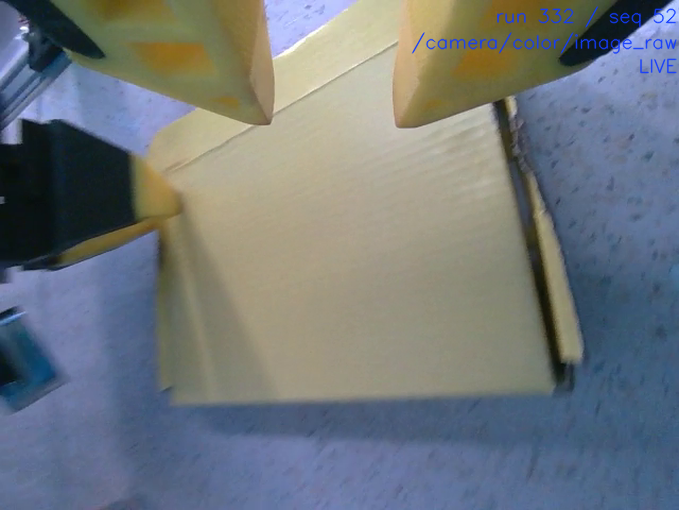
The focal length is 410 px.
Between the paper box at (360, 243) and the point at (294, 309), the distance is 43 mm.
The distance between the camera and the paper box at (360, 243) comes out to 166 mm.
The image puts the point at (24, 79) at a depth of 476 mm.
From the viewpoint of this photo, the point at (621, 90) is 144 mm away.
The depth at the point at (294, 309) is 182 mm.
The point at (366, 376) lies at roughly 159 mm from the camera.
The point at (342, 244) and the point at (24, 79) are 518 mm apart.
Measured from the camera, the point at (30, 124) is 181 mm away.
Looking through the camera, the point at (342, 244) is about 170 mm away.
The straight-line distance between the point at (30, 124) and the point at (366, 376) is 182 mm.
